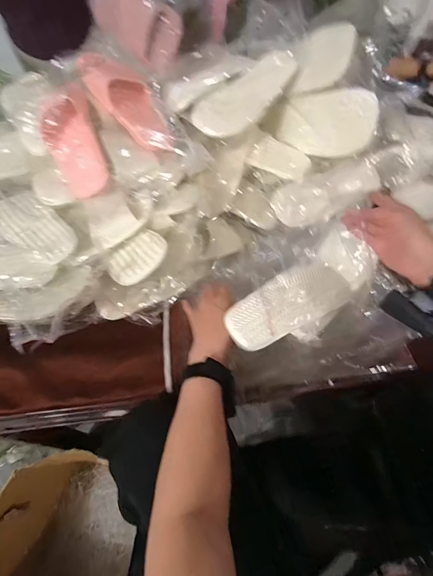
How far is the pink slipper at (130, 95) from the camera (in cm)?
55.9
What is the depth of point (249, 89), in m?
0.588
